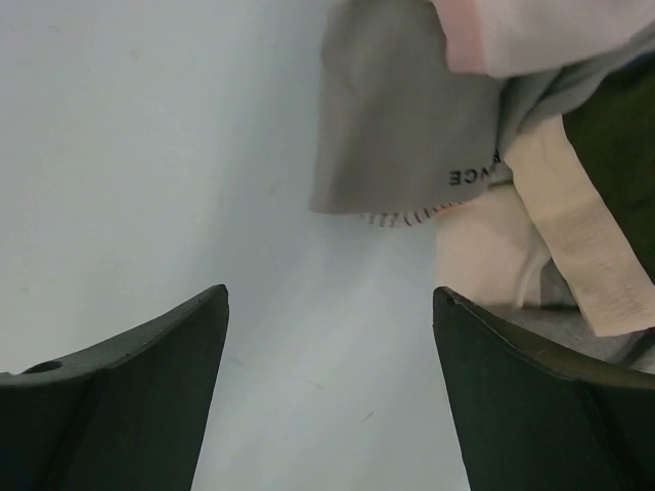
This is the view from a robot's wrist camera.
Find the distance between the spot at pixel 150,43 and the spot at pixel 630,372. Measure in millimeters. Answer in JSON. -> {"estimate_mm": 285}
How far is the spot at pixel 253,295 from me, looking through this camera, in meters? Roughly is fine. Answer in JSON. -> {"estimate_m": 0.28}
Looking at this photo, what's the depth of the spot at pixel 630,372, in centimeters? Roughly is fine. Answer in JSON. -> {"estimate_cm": 7}
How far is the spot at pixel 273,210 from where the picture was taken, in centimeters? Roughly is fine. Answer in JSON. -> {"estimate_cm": 26}
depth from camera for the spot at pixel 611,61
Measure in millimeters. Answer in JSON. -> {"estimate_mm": 164}
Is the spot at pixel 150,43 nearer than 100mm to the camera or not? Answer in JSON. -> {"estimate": false}
